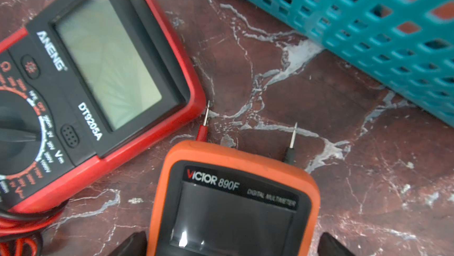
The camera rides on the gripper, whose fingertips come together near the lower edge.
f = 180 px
(1) Tell me the horizontal and vertical moves to align the end effector with the orange meter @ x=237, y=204. I need it in inches. Positive means right and down.
Solution: (0.1, -1.0)
(2) Say the move that gets the fingers lined up with the teal basket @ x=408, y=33. I need it in inches. Use signs: + is right and down.
Solution: (2.4, -3.6)
(3) tcp to the teal basket along the approach axis, how far
I need it in inches.
Solution: 0.3
